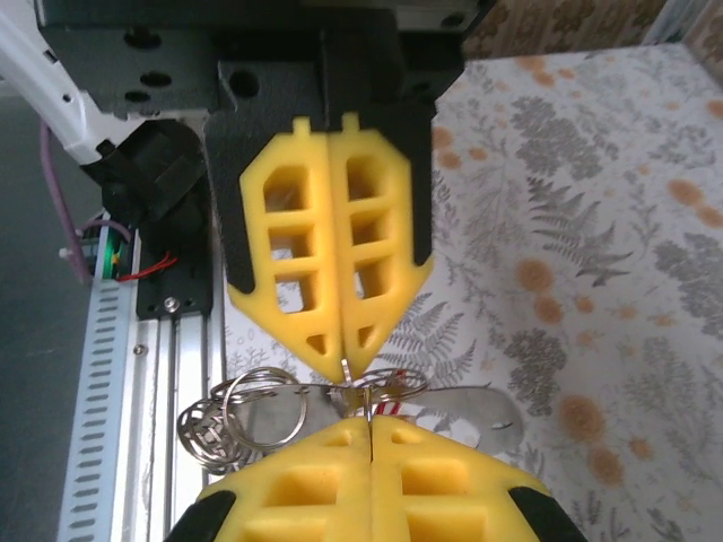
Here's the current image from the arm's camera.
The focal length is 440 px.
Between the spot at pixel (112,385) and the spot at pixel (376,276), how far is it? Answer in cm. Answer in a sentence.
Between the spot at pixel (376,276) and the spot at pixel (112,385), the distance is 37.8 cm.
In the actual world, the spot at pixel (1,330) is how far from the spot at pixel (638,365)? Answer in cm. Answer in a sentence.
The vector from the spot at pixel (1,330) to the spot at pixel (638,365) has a length of 61.2 cm.
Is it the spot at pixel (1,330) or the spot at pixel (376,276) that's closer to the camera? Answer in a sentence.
Between the spot at pixel (1,330) and the spot at pixel (376,276), the one more in the foreground is the spot at pixel (376,276).
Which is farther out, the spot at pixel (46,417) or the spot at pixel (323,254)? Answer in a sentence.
From the camera's viewpoint, the farther of the spot at pixel (46,417) and the spot at pixel (323,254) is the spot at pixel (46,417).
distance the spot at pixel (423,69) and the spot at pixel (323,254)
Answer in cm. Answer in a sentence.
Measured point to point, the spot at pixel (423,69) and the spot at pixel (323,254) are 6.6 cm apart.
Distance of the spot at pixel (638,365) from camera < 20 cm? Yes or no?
No
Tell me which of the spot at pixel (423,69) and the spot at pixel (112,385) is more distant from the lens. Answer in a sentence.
Between the spot at pixel (423,69) and the spot at pixel (112,385), the one lying at greater depth is the spot at pixel (112,385).
